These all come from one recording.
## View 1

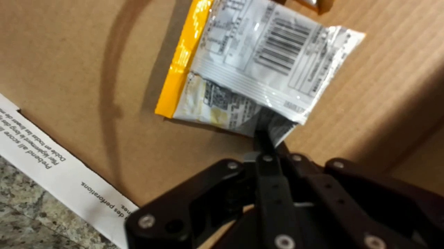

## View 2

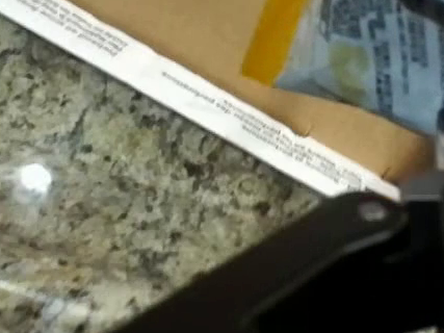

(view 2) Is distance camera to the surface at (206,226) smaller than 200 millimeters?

no

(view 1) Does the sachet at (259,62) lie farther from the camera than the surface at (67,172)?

no

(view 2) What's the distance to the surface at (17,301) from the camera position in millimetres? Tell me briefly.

About 322 millimeters from the camera.

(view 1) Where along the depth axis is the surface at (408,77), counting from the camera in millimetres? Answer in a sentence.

It's roughly 159 millimeters from the lens.

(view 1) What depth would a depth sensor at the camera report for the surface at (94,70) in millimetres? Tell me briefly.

184 millimeters or so.

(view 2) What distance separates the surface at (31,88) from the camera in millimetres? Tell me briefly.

Estimated at 409 millimeters.

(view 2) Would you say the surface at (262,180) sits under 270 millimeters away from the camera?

no

